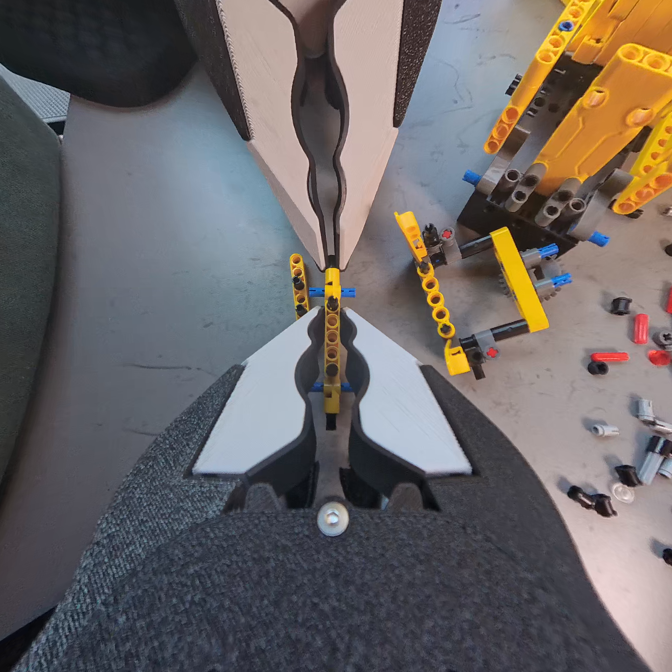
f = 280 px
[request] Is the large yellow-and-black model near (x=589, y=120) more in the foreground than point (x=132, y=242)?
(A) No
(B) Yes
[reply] B
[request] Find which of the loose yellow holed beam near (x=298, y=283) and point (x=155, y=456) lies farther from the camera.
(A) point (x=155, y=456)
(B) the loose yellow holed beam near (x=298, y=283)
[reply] B
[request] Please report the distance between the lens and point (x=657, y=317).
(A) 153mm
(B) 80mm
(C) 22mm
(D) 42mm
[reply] A
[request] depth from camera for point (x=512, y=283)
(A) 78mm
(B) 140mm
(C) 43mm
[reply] B
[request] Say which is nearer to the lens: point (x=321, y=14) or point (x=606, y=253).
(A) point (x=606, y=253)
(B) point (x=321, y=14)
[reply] B
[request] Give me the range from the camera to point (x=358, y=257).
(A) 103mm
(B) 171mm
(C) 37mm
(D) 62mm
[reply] B
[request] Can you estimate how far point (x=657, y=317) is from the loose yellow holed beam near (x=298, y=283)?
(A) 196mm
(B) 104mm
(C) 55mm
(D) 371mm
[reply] A
